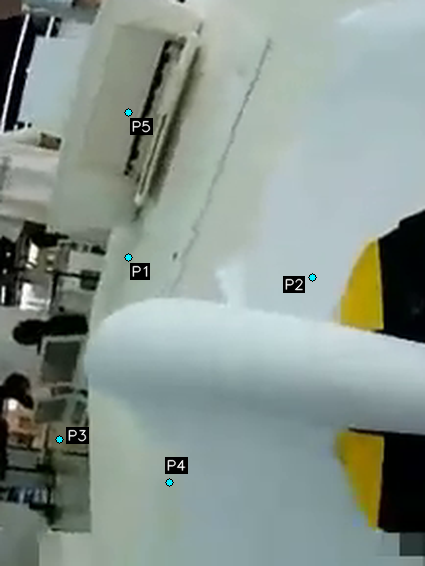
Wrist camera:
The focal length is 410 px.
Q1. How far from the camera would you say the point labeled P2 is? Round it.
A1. Around 19 cm

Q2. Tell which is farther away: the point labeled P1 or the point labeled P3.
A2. The point labeled P3

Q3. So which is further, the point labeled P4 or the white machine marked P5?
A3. The white machine marked P5

